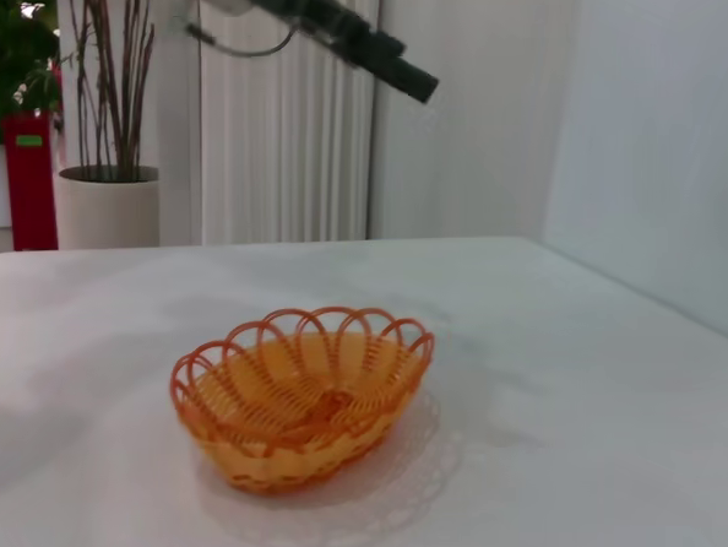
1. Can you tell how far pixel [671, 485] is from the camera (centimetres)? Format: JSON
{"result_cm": 39}
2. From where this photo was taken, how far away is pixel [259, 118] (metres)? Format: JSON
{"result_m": 1.60}
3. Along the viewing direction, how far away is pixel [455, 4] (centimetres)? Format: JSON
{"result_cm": 115}
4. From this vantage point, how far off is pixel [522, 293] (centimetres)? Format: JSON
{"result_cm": 69}
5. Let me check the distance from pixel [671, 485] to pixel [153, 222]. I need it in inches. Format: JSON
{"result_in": 71}
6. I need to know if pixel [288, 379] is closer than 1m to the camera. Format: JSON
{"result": true}
